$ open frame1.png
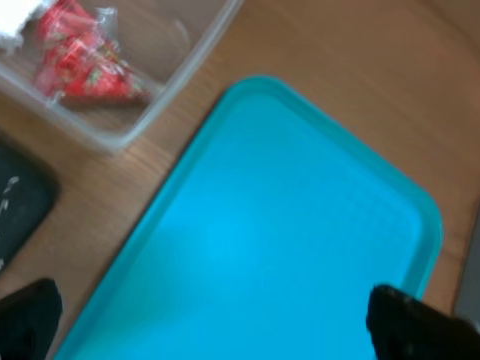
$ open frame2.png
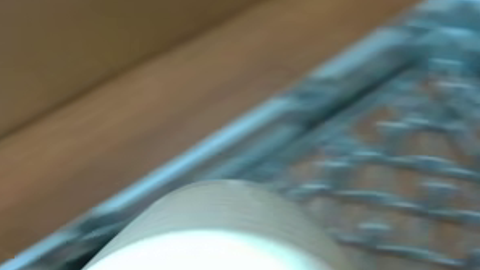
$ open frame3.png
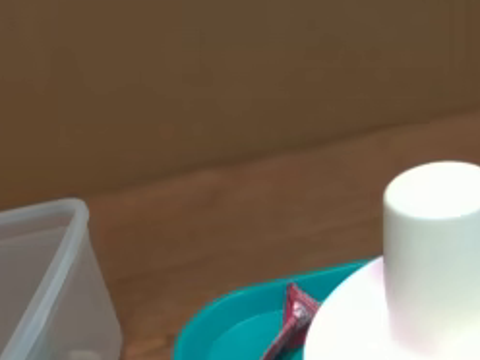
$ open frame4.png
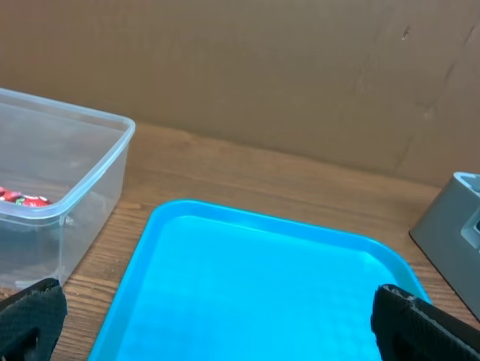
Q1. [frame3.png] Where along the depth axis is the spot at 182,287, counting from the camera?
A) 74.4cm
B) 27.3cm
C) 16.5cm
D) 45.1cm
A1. D

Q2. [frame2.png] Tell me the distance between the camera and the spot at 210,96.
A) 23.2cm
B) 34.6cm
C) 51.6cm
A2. C

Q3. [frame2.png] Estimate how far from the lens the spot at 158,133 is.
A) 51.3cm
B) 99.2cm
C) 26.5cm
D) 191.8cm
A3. A

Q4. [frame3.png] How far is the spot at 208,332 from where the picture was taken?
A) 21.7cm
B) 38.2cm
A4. B

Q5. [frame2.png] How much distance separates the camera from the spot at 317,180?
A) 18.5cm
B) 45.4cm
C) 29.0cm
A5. B

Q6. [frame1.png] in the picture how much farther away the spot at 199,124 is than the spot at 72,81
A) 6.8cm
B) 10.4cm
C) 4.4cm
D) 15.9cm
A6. B

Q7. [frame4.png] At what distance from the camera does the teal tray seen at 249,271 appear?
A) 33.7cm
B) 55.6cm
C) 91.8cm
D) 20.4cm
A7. A

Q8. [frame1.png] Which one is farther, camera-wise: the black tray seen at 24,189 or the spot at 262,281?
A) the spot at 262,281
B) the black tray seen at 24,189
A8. A

